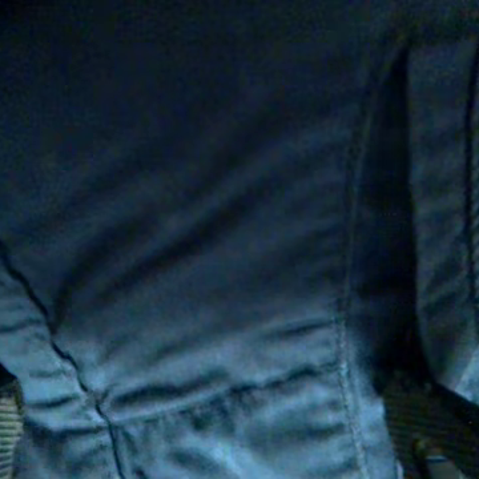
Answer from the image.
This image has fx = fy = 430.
Your fingertips get to the fabric seen at (200, 240) if you move the hand 0.000 meters right, 0.034 meters up and 0.007 meters forward.
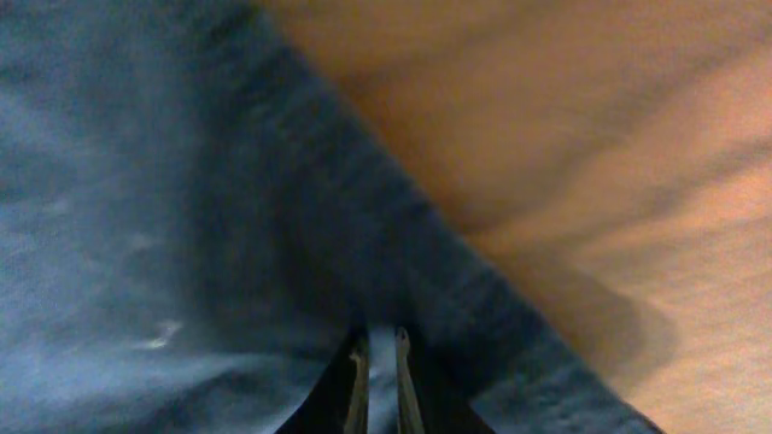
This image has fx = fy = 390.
Your fingertips get to the hem seen at (404, 230) if you move the hand 0.005 meters right, 0.033 meters up and 0.004 meters forward.
